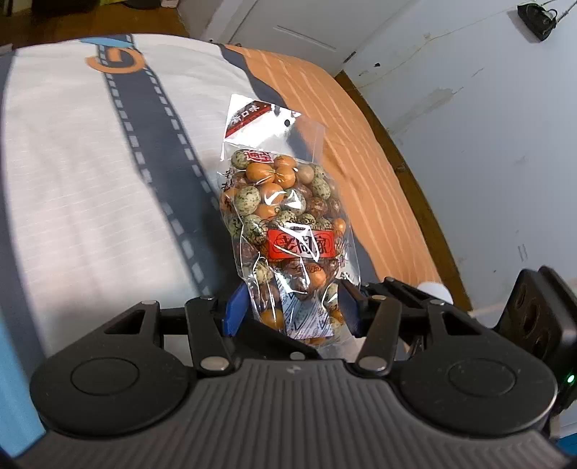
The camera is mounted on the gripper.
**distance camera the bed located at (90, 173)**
16.9 centimeters.

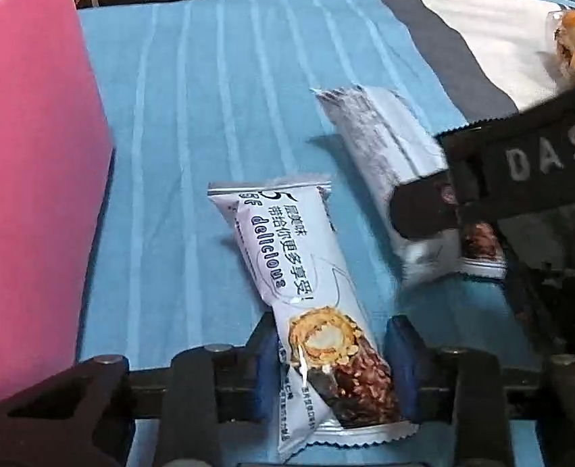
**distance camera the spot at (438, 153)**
18.0 centimeters.

